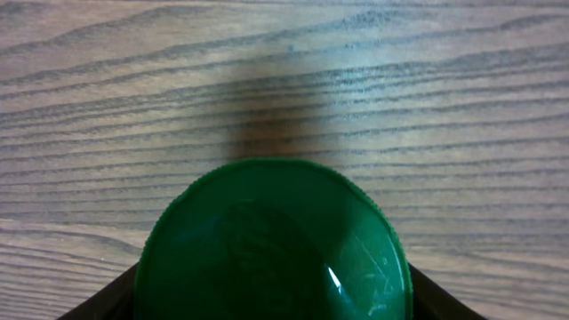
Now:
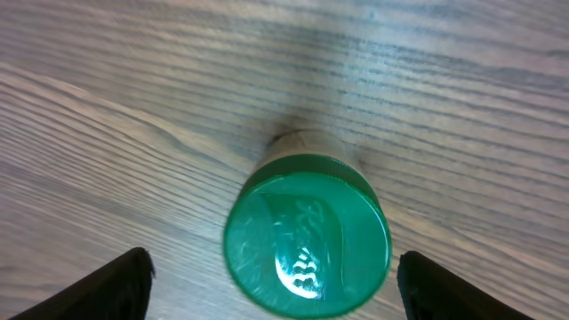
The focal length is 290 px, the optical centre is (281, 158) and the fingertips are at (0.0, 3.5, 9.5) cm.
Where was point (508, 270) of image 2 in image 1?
[559, 284]
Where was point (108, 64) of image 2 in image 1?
[28, 185]
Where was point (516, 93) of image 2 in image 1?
[484, 81]
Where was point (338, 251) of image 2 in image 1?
out of view
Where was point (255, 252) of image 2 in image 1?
out of view
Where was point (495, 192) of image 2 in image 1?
[506, 198]
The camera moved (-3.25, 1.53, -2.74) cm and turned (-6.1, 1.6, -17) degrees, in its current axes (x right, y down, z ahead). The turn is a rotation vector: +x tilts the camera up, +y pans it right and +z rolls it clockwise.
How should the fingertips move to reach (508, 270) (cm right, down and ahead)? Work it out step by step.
In image 1: (559, 284)
Lens distortion: small
Corrected for the turn = (559, 284) rotated by (6.1, -1.6, 17) degrees = (490, 315)
Shift in y = 315 - 270 = 45 px
Pixels from centre = 315 - 158 = 157 px
Depth = (focal length · move down - pixels from centre · move ahead) / shift = (290 · 1.53 - 157 · (-2.74)) / 45 = (443.7 - (-430.18)) / 45 = 873.88 / 45 = 19.4 cm
Right of the camera ≈ 15.4 cm
Down from the camera ≈ 7.6 cm
Offset = (right, down, depth) - fingertips = (15.4, 7.6, 19.4) - (0.0, 3.5, 9.5) = (15.4, 4.1, 9.9) cm
Between the fingers? no
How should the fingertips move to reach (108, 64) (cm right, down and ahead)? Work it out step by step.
In image 1: (28, 185)
Lens distortion: small
Corrected for the turn = (28, 185) rotated by (6.1, -1.6, 17) degrees = (19, 76)
Shift in x = 19 - 108 = -89 px
Pixels from centre = 19 - 281 = -262 px
Depth = (focal length · move right - pixels from centre · move ahead) / shift = (290 · (-3.25) - (-262) · (-2.74)) / (-89) = (-942.5 - 717.88) / (-89) = -1660.38 / (-89) = 18.7 cm
Right of the camera ≈ -11.4 cm
Down from the camera ≈ -6.2 cm
Offset = (right, down, depth) - fingertips = (-11.4, -6.2, 18.7) - (0.0, 3.5, 9.5) = (-11.4, -9.7, 9.2) cm
Between the fingers? no
